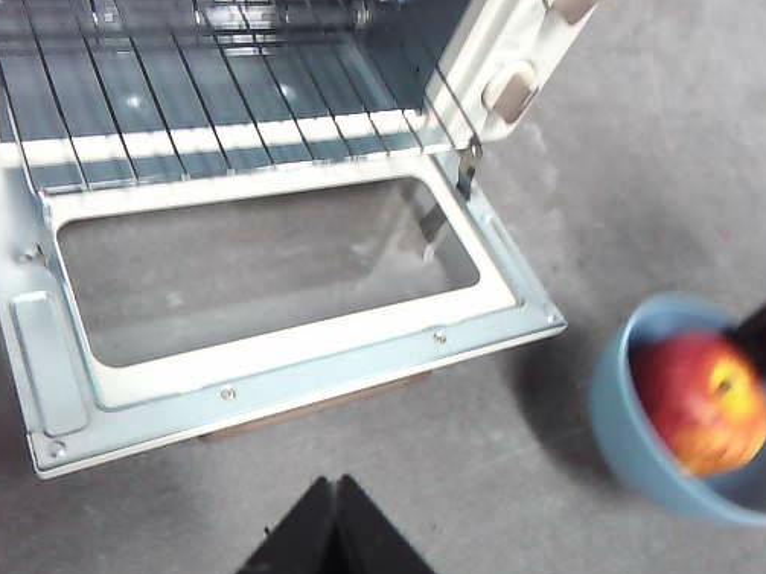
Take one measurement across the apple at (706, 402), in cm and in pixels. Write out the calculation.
Real span ≈ 7.9 cm
Edge pixels: (676, 335), (736, 468)
Apparent span = √((736 - 676)² + (468 - 335)²) = 146 px
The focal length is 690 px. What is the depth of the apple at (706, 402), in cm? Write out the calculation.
Depth = focal length · real span / apparent span = 690 · 7.9 / 146 = 37.3 cm
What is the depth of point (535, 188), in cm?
53.3
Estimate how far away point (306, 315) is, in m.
0.411
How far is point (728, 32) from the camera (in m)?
0.765
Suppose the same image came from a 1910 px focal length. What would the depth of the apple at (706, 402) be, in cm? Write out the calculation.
Depth = focal length · real span / apparent span = 1910 · 7.9 / 146 = 103.3 cm
